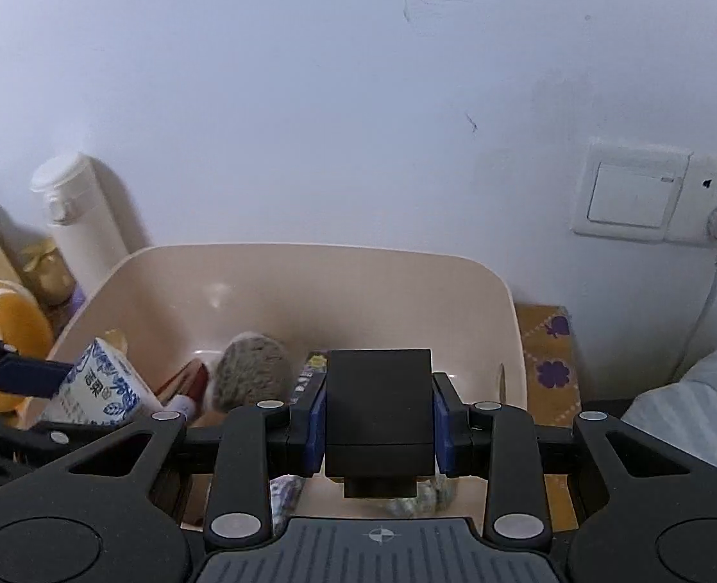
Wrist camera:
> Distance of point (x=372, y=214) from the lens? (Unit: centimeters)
Around 36.3 centimeters
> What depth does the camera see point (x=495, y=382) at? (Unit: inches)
Around 11.5 inches
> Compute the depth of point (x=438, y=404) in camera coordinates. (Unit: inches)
Around 4.2 inches
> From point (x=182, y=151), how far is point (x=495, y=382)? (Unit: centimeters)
Around 29.2 centimeters
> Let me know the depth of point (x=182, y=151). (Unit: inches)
Around 14.0 inches
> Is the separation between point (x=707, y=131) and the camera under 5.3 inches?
No
